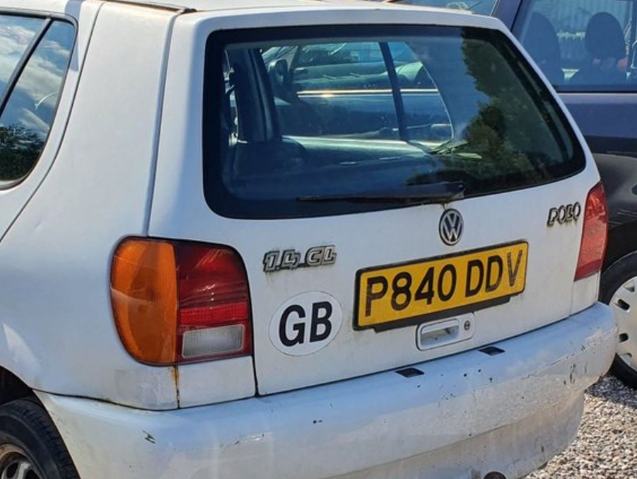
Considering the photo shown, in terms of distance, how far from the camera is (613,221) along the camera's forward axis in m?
4.95

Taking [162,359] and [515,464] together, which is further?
[515,464]

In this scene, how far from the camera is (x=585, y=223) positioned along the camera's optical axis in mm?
3242

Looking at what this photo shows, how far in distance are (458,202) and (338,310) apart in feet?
1.64

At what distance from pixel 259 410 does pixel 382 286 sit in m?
0.47

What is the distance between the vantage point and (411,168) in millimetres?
2751

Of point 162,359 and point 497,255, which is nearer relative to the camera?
point 162,359

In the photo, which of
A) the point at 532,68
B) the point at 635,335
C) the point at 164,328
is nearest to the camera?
the point at 164,328

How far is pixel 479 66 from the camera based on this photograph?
3214 millimetres

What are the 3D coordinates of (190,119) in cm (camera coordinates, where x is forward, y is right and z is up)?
(239, -30, 28)

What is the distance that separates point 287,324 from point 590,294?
1.25m

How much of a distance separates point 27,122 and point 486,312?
1.35 m

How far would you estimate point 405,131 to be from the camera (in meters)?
2.94

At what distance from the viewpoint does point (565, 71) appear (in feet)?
17.2

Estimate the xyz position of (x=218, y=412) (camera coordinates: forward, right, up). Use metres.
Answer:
(2.31, -0.23, -0.40)

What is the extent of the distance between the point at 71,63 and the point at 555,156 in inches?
58.3

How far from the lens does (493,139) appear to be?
308 centimetres

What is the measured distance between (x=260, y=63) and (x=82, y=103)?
0.46 meters

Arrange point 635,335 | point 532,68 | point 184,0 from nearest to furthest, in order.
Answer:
point 184,0 → point 532,68 → point 635,335

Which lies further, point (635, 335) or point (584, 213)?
point (635, 335)

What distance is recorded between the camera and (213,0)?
2.86 meters

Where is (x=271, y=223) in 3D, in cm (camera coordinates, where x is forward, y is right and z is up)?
(241, -11, 4)

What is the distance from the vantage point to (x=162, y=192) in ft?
7.63
